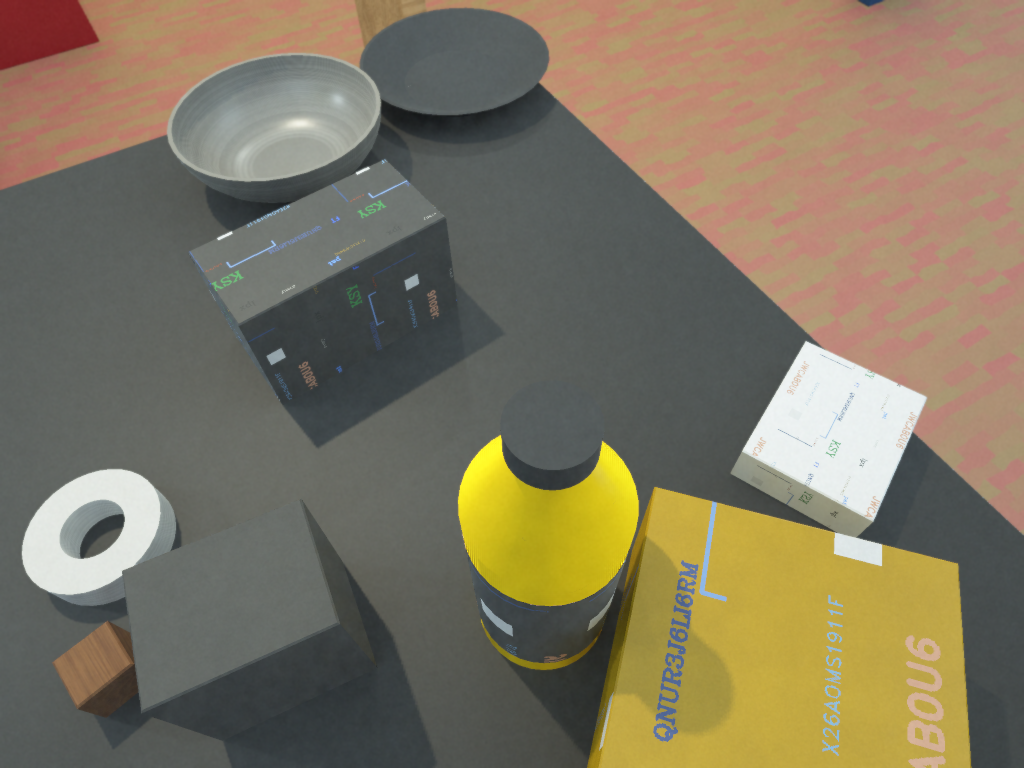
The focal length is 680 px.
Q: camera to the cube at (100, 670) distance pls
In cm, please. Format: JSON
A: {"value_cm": 30.3}
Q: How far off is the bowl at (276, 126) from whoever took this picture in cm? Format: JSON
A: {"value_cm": 55.3}
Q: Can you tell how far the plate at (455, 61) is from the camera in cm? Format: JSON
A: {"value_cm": 60.5}
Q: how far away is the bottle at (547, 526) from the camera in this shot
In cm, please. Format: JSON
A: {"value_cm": 21.1}
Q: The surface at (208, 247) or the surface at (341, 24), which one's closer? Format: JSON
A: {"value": "surface at (208, 247)"}
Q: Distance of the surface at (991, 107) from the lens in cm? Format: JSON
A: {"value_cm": 187.7}
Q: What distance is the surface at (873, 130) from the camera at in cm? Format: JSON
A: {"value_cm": 183.2}
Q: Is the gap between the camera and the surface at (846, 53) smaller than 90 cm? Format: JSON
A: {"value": false}
